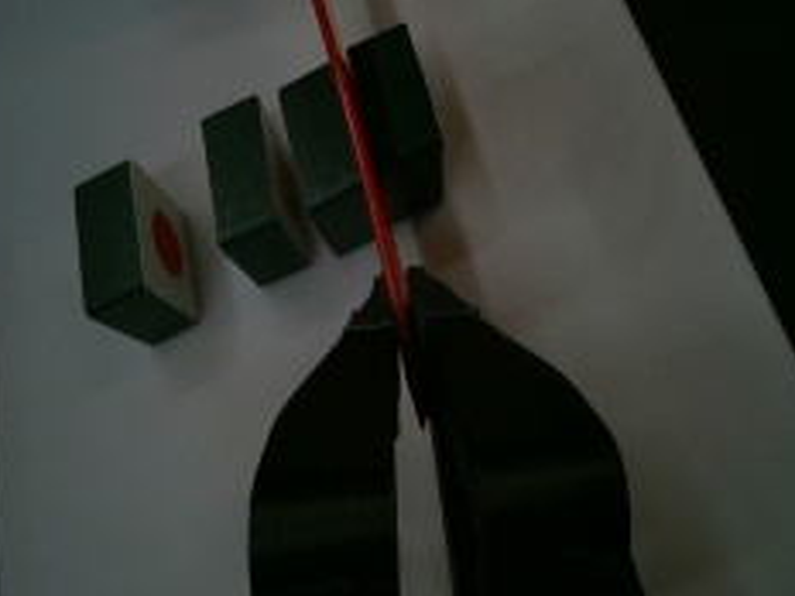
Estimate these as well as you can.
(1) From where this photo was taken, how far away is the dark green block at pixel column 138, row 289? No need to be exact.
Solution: 17 centimetres
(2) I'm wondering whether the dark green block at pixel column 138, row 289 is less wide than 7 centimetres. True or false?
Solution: True
